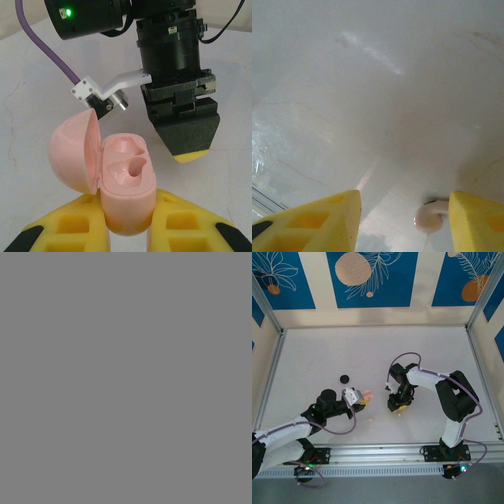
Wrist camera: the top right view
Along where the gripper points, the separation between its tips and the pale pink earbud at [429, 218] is 8mm.
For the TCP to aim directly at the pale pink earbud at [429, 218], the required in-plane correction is 13mm to the right and 22mm down.
